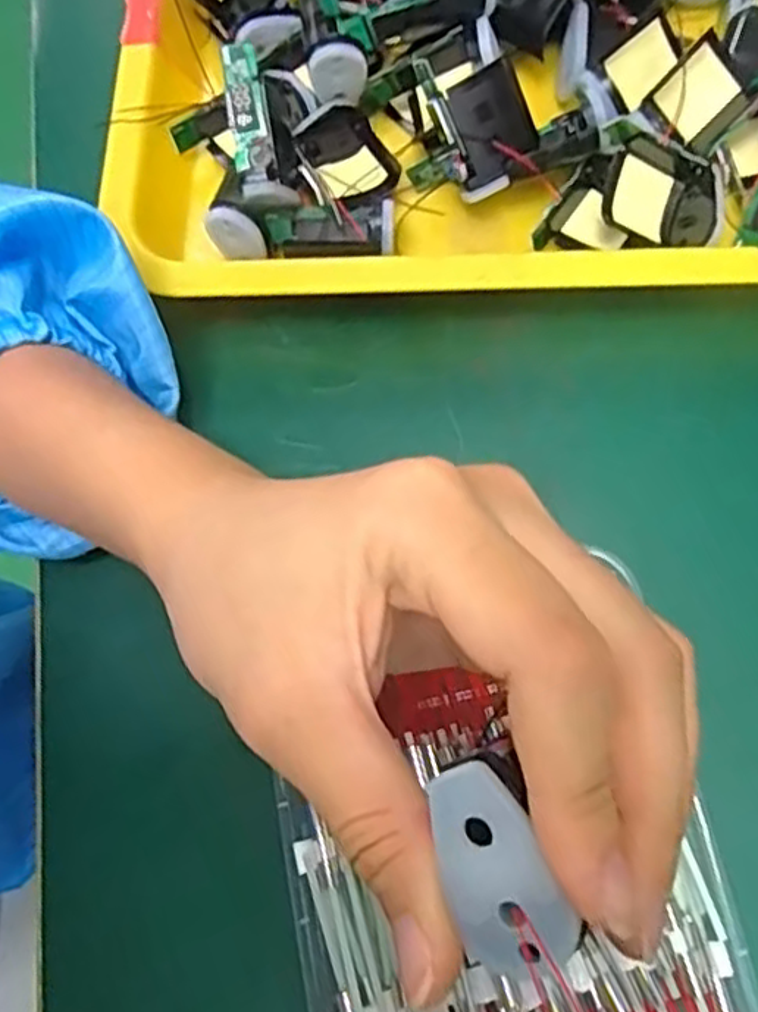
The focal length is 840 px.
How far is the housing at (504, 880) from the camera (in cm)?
14.2
